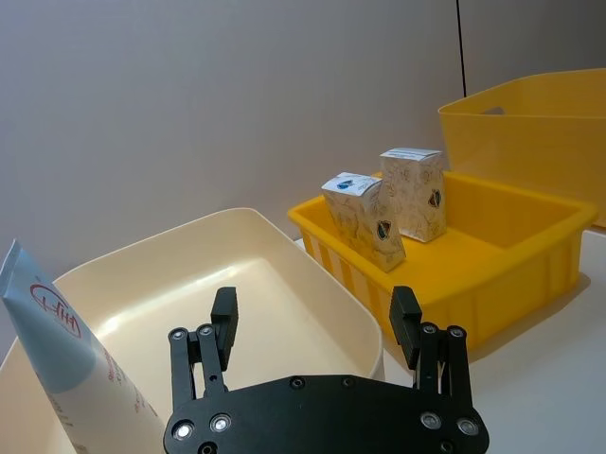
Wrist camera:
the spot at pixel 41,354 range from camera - 7 inches
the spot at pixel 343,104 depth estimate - 20 inches
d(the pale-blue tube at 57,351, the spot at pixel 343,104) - 17 inches
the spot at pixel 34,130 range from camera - 15 inches
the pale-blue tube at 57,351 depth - 7 inches
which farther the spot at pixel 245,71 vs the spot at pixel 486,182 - the spot at pixel 245,71
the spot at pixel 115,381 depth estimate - 8 inches
